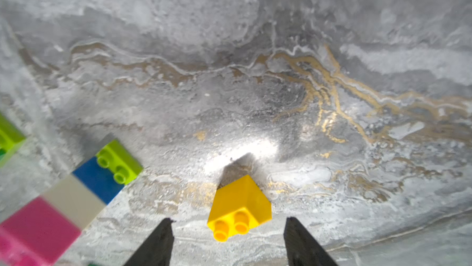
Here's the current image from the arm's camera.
right or left: to end up in the horizontal centre of the frame, which way does the pink brick at (x=31, y=239) move? Return JSON.
=> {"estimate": "right"}
Pick the small yellow plastic lego brick at (x=241, y=209) as your reference: is the pink brick at (x=31, y=239) to the left or to the right in the frame? Return JSON.
=> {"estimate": "left"}
In the direction the gripper is pointing, would moving 3 cm leave the fingertips short of the small yellow plastic lego brick at (x=241, y=209)? Return JSON.
=> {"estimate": false}
